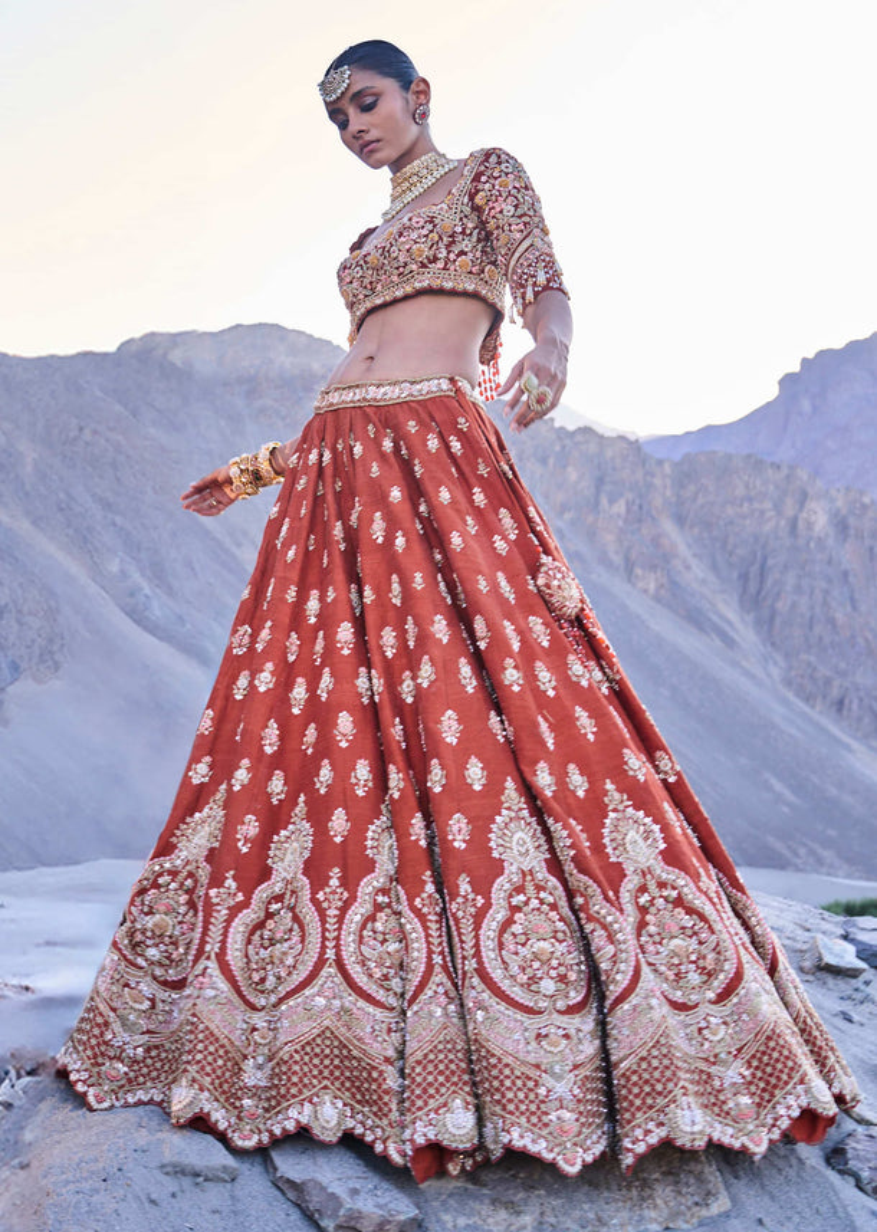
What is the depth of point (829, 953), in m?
3.200
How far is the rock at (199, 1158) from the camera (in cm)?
168.1
